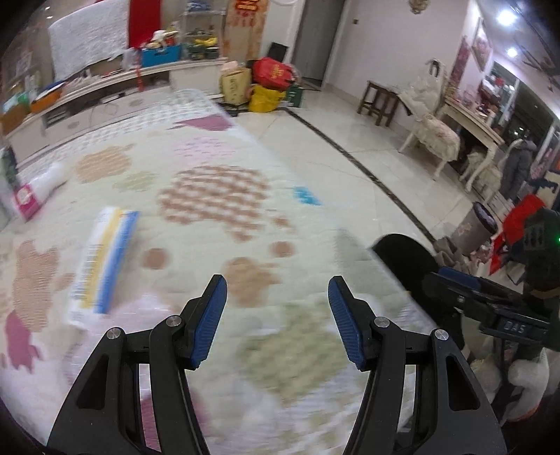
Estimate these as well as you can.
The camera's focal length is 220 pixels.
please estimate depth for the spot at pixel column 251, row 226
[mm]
It's about 226 mm away.
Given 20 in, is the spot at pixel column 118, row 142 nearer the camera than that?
yep
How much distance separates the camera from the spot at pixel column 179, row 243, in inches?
About 8 in from the camera.
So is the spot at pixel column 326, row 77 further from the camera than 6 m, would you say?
nope
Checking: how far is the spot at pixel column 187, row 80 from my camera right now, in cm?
It's about 123 cm away.
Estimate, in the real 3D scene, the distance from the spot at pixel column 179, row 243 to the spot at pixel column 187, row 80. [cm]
Roughly 163 cm in a straight line.
